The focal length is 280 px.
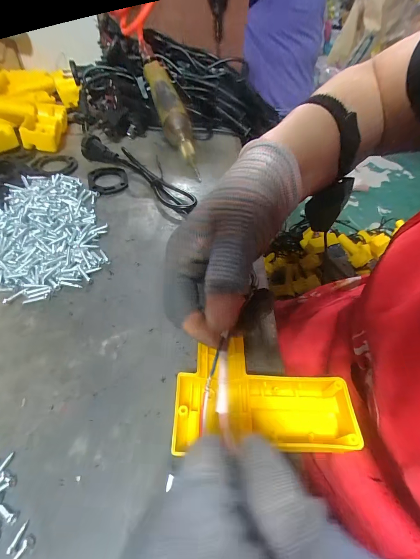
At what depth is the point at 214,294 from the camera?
153mm

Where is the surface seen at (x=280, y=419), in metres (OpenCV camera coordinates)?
(0.049, 0.098, 0.193)

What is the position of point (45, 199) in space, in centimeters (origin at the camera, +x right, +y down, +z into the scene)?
(-18.7, -9.2, 31.3)

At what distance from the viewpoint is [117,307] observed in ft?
0.811

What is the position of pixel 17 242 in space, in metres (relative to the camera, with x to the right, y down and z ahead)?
(-0.191, -0.037, 0.274)

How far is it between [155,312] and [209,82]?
431mm

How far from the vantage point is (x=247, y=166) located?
0.584 feet

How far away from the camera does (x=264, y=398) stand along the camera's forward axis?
0.650ft

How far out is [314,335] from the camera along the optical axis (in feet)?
1.128

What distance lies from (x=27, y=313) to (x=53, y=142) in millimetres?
276

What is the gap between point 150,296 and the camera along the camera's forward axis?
0.256 meters

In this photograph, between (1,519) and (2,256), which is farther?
(2,256)

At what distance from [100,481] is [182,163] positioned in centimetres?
36.1

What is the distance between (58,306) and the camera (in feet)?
0.800

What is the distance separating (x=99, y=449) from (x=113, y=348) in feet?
0.234

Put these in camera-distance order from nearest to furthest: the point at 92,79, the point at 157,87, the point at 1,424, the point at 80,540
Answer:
the point at 80,540
the point at 1,424
the point at 157,87
the point at 92,79

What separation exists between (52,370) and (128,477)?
95mm

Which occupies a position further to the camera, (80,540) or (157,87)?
(157,87)

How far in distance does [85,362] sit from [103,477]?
7.9 centimetres

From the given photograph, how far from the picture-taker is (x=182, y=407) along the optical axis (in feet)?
0.577

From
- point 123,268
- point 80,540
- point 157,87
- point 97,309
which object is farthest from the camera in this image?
point 157,87

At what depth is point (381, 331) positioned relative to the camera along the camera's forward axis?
0.197m

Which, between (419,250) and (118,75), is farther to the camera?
(118,75)
